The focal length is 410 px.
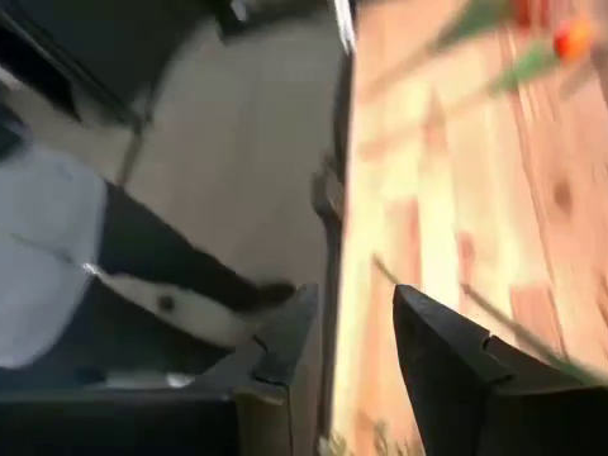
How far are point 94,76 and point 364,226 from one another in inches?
87.56

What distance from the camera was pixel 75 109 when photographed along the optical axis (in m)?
2.726

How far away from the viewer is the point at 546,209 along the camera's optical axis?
17.01 inches

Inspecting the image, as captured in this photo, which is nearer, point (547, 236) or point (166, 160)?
point (547, 236)

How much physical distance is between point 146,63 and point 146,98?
19.4 cm

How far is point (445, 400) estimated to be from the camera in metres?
0.070

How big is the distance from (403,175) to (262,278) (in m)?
1.098

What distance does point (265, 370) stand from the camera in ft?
0.204

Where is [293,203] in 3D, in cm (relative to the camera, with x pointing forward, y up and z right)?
(166.4, 10.0, -4.0)

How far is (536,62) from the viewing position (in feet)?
1.721

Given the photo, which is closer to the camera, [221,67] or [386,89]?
[386,89]

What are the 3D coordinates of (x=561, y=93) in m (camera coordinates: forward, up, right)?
(0.491, 0.168, 0.321)

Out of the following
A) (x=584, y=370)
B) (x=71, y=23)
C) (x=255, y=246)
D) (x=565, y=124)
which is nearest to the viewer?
(x=584, y=370)

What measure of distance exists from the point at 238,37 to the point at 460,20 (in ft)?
1.416

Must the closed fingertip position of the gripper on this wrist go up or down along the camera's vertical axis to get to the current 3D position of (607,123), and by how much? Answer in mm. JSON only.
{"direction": "up", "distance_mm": 139}

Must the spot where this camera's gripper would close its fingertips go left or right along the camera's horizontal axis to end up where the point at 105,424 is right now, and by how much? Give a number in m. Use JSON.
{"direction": "left", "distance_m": 0.033}

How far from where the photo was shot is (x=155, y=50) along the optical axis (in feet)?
8.035

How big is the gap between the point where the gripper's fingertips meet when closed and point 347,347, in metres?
0.361

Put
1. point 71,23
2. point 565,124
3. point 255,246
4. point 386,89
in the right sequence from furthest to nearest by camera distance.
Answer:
point 71,23 > point 255,246 > point 386,89 > point 565,124

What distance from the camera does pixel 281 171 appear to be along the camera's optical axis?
1.770 metres

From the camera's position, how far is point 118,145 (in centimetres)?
240.1

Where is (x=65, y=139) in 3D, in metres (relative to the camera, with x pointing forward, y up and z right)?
(2.657, 0.558, -1.507)

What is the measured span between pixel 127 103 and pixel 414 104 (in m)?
2.255

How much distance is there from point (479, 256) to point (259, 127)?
165.5 centimetres

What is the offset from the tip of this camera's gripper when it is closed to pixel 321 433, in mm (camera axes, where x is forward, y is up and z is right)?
(307, -191, 2)

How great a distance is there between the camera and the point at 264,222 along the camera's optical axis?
1.680 m

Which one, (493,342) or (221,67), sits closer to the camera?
(493,342)
